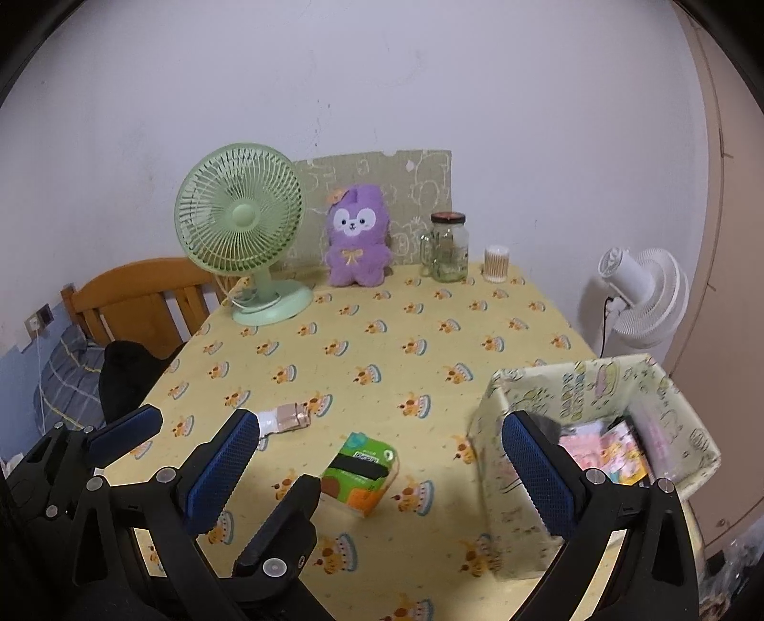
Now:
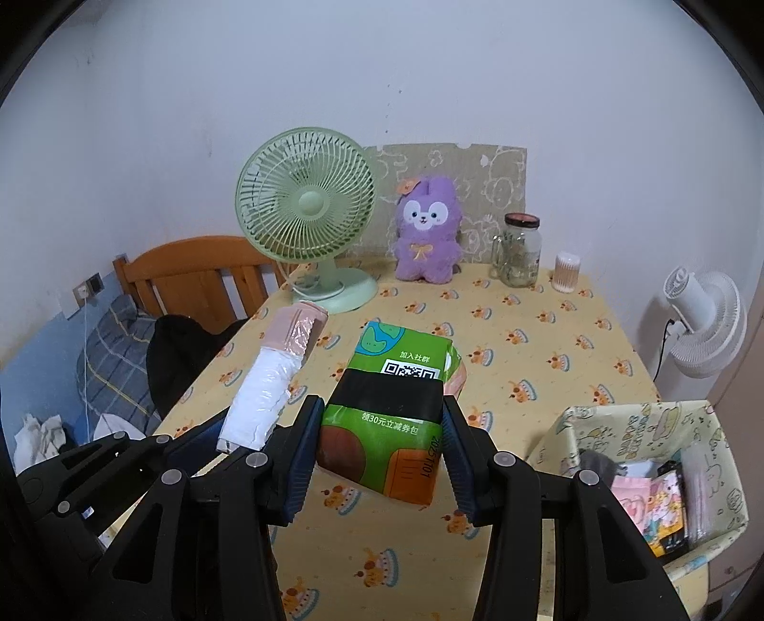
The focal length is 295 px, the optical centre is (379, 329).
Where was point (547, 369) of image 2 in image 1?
[482, 351]
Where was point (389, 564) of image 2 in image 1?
[347, 549]
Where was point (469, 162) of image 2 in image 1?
[395, 168]
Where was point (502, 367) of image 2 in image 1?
[436, 354]
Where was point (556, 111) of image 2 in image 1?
[479, 112]
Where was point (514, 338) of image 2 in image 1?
[447, 328]
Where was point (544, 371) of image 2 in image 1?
[478, 353]
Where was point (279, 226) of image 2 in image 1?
[215, 239]
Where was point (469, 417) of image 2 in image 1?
[407, 402]
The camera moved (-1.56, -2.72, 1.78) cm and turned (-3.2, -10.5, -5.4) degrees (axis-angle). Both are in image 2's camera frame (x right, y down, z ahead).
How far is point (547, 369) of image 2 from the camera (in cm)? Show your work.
Same point in image 1: (482, 351)
Lens distortion: too large to triangulate
Depth ≈ 35.3 cm
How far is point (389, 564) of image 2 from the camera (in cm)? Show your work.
Same point in image 1: (347, 549)
Lens distortion: too large to triangulate
Depth ≈ 18.8 cm
